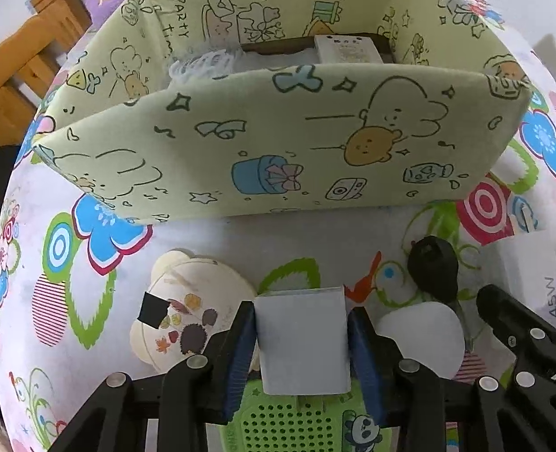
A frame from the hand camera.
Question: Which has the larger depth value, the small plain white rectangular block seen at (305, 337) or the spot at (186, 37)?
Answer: the spot at (186, 37)

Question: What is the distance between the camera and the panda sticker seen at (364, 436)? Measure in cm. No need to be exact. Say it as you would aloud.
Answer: eleven centimetres

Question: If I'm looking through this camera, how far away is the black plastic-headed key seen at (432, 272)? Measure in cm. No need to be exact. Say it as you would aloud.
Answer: fourteen centimetres

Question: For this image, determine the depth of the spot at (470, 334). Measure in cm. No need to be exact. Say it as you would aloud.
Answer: twelve centimetres

